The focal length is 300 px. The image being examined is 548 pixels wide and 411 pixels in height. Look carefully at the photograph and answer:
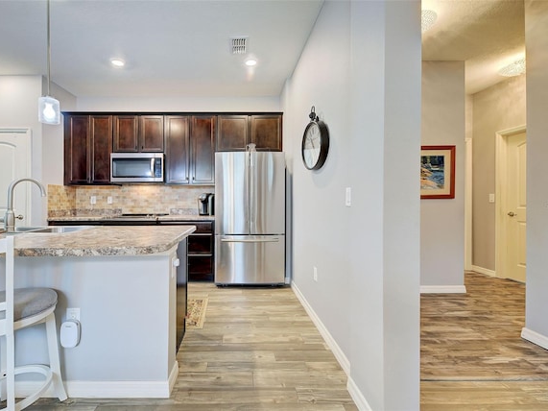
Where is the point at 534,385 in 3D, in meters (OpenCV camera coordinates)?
(1.59, 1.10, 1.87)

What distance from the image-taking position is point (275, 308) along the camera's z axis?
318 cm

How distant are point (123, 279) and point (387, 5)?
1.91m

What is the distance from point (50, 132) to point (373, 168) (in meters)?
4.46

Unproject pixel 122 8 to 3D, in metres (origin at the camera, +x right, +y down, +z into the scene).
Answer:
(-1.26, -1.64, 2.52)

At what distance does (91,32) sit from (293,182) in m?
2.63

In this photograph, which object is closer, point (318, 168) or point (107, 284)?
point (107, 284)

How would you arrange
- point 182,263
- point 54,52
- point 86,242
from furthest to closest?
point 54,52
point 182,263
point 86,242

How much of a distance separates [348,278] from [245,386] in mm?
912

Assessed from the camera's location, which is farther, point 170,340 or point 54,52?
point 54,52

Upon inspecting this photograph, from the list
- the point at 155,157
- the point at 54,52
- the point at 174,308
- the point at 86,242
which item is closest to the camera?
the point at 86,242

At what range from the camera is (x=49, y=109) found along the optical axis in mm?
2163

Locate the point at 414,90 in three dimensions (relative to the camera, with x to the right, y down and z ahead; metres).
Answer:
(0.63, -0.51, 1.36)

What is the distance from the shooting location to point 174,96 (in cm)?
463

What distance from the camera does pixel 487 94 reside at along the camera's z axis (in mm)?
4572

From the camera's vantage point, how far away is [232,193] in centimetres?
391

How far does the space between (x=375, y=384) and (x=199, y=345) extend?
4.64 feet

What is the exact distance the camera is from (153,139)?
14.7 ft

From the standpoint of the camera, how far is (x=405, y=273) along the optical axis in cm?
137

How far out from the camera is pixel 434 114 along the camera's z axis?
12.2 feet

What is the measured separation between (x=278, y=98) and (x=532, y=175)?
3305mm

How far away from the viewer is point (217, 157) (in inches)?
155

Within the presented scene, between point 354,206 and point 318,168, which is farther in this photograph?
point 318,168
